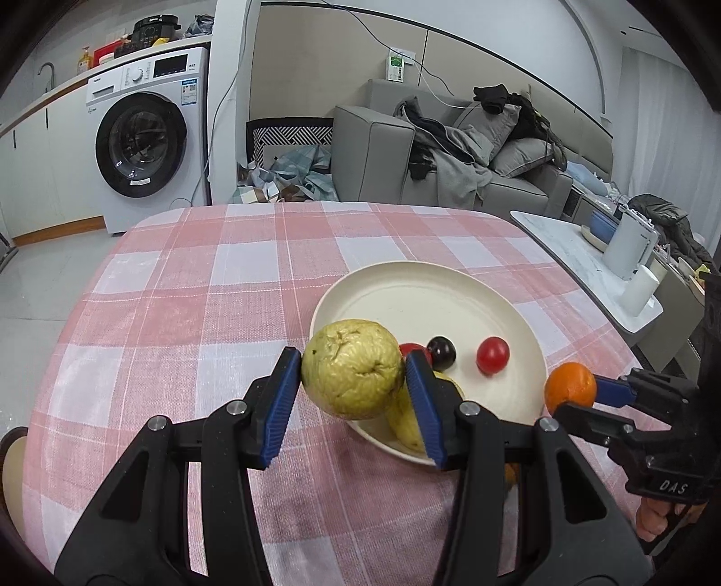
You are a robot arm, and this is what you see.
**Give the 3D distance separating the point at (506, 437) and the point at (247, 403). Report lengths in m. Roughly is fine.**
0.08 metres.

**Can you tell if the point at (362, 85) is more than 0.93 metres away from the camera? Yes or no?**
Yes.

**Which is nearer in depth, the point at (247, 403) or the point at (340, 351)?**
The point at (247, 403).

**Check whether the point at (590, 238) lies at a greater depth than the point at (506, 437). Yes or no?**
Yes.

